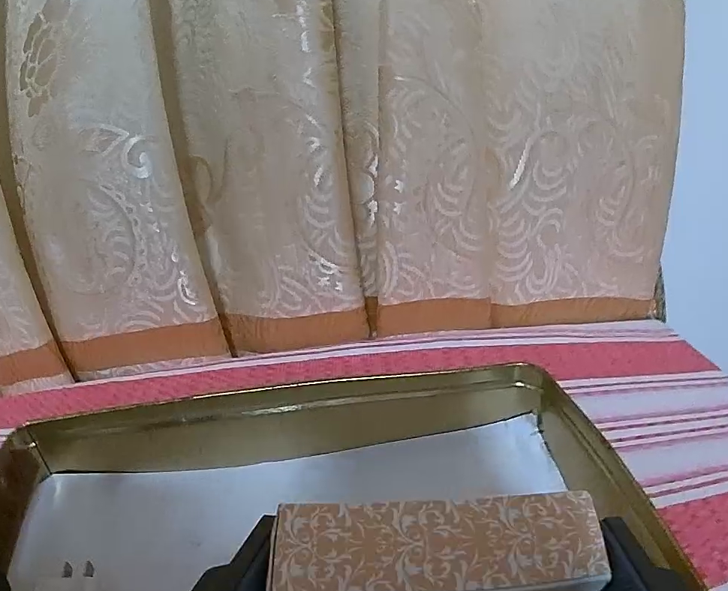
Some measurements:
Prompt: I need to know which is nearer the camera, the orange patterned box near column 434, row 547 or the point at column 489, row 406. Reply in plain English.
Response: The orange patterned box near column 434, row 547 is closest.

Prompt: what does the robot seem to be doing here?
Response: picking up or placing a box

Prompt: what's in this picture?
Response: a patterned box sits between dark gripper fingers over a gold-rimmed tray with a white lining, on a red and white striped cloth in front of a beige patterned curtain.

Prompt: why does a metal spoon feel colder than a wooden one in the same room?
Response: metal conducts heat away from your hand faster than wood does.

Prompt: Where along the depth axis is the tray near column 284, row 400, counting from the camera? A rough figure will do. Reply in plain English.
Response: Around 216 millimeters.

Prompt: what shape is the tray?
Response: rectangular with rounded corners

